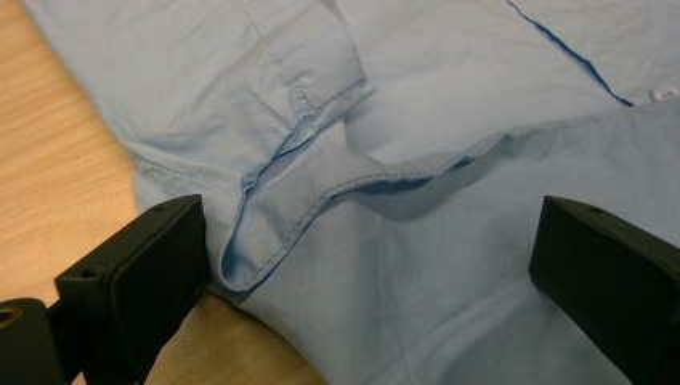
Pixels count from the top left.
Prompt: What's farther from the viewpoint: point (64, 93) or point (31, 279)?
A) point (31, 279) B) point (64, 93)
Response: B) point (64, 93)

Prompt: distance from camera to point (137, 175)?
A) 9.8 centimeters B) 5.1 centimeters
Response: A) 9.8 centimeters

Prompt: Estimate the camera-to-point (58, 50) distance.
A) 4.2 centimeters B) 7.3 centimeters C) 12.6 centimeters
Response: C) 12.6 centimeters

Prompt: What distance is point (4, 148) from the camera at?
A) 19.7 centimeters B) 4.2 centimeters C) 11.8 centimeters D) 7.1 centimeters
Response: C) 11.8 centimeters

